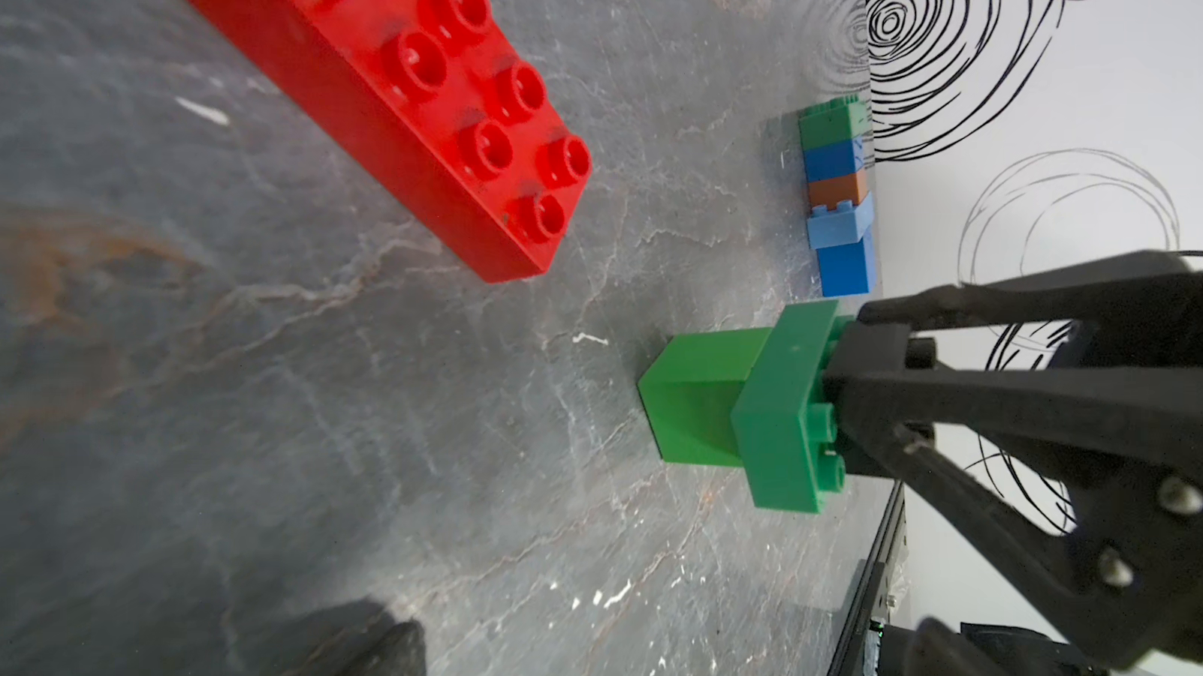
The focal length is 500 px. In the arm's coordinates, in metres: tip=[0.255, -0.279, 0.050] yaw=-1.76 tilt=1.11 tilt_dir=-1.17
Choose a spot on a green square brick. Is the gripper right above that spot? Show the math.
Green square brick: pixel (690, 386)
Where the gripper would land: (501, 594)
Gap right in the picture: about 0.055 m
Gap up in the picture: about 0.045 m
Picture right, in the arm's axes = (cos(yaw), sin(yaw)) = (cos(-1.76), sin(-1.76)) = (-0.188, -0.982)
Picture up, in the arm's axes = (-sin(yaw), cos(yaw)) = (0.982, -0.188)
Move = gap right * picture right + gap up * picture up = 0.055 * (-0.188, -0.982) + 0.045 * (0.982, -0.188) = (0.034, -0.062) m
Goal = tip + move = (0.255, -0.279) + (0.034, -0.062) = (0.289, -0.341) m
Distance to move = sqrt(0.034^2 + (-0.062)^2) = 0.071 m
Lined up (within 0.02 m)? 0.071 >= 0.02, so no
